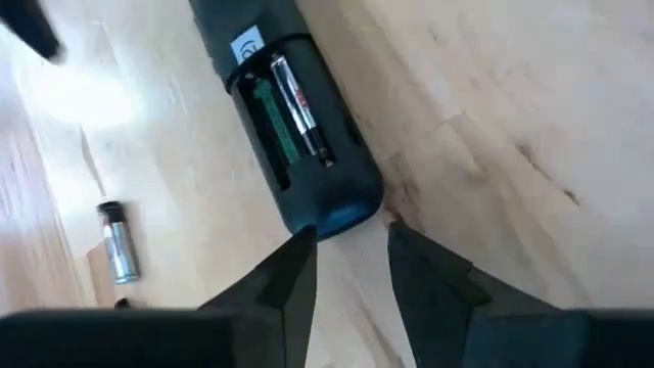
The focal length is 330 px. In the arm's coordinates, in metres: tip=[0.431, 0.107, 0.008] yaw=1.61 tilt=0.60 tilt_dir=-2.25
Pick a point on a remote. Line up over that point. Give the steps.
Remote: pixel (286, 133)
Spot straight below the gripper: (372, 235)
Offset right in the picture ≈ -0.026 m
Offset up in the picture ≈ 0.037 m
Picture right, in the arm's axes = (cos(yaw), sin(yaw)) = (cos(1.61), sin(1.61)) = (-0.039, 0.999)
Picture up, in the arm's axes = (-sin(yaw), cos(yaw)) = (-0.999, -0.039)
Move = offset right × picture right + offset up × picture up = -0.026 × (-0.039, 0.999) + 0.037 × (-0.999, -0.039) = (-0.036, -0.027) m
Goal = tip + move = (0.431, 0.107) + (-0.036, -0.027) = (0.395, 0.080) m
Distance to move = √((-0.036)² + (-0.027)²) = 0.045 m
Lined up before moving (within 0.02 m)? 0.045 ≥ 0.02, so no
